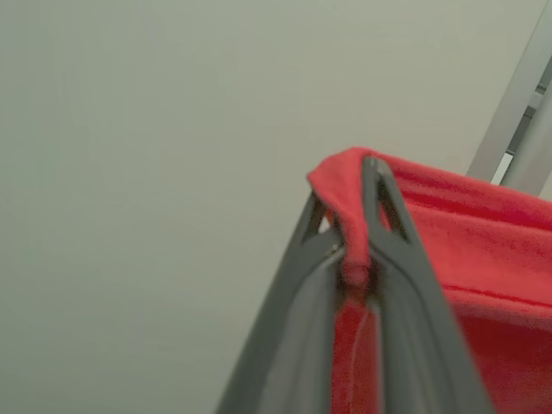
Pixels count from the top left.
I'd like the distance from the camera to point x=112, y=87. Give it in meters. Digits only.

0.40

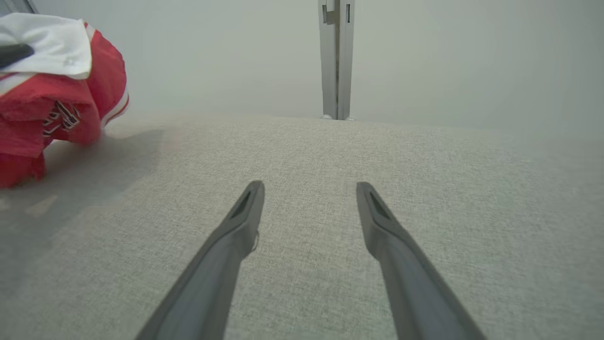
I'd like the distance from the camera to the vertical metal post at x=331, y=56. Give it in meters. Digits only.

0.57

